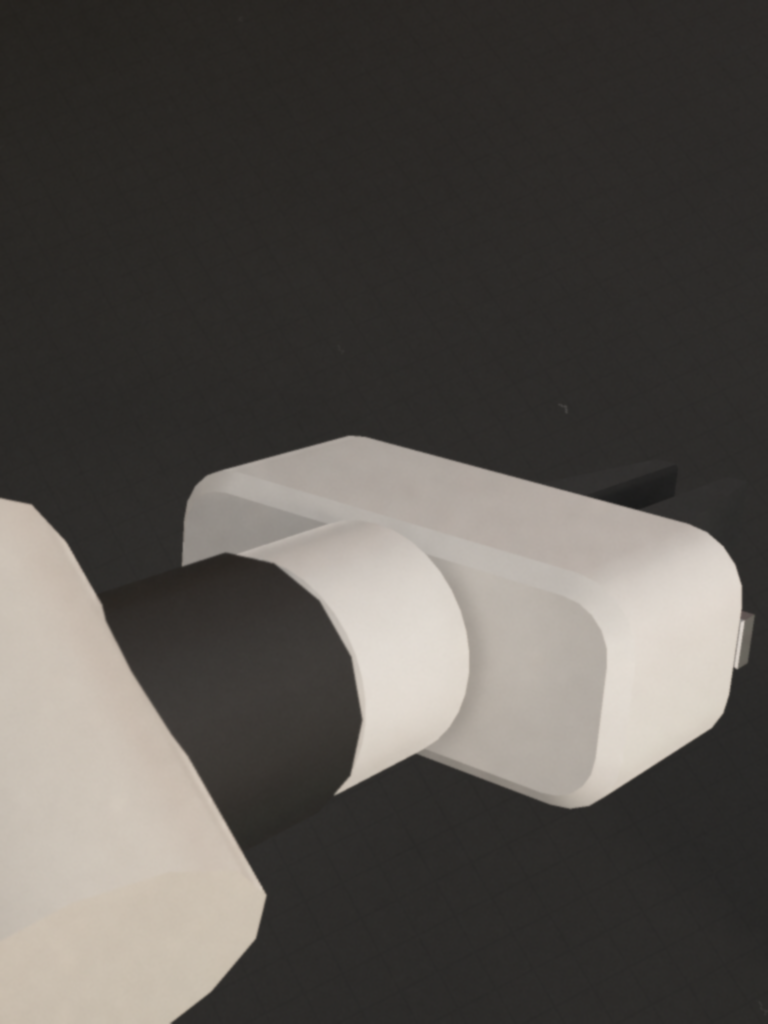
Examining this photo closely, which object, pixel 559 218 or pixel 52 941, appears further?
pixel 559 218

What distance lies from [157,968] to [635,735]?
0.374 feet

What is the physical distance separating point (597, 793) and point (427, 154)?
16.14 inches

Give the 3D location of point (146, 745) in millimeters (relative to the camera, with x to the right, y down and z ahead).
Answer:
(-36, 35, 276)

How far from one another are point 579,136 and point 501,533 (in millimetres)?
385

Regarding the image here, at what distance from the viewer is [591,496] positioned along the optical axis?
1.504 ft

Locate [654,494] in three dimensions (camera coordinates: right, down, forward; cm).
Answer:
(7.2, -0.5, 48.8)

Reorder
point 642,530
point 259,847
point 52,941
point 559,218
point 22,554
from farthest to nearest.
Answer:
point 559,218
point 259,847
point 642,530
point 22,554
point 52,941

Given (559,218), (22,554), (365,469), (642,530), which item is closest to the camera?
(22,554)

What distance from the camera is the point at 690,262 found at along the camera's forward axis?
68.4 cm

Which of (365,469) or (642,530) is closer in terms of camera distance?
(642,530)

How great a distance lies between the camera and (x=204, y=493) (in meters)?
0.399

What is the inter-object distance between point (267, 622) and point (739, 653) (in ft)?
0.392

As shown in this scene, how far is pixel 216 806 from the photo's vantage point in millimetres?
303

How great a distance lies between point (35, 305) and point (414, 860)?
0.259m

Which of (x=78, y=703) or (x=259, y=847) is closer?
(x=78, y=703)

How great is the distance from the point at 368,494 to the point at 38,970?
154 millimetres

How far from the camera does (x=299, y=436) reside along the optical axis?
646 mm

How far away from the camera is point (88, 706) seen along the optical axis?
0.896ft

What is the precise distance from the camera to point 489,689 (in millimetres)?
364

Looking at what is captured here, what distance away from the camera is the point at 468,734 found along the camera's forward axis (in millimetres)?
369

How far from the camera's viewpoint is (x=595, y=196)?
703 mm

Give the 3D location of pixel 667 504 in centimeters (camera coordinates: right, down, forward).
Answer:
(7.0, -0.2, 45.4)
